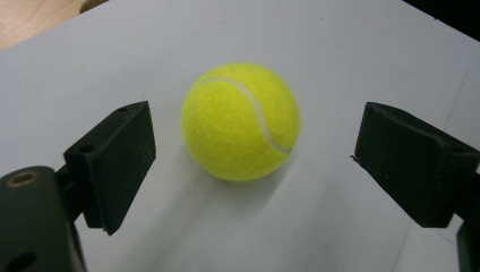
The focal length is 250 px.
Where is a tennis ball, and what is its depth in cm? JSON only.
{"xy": [240, 115], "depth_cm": 11.2}
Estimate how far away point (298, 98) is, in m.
0.200
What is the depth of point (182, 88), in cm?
18.5
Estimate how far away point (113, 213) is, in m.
0.072
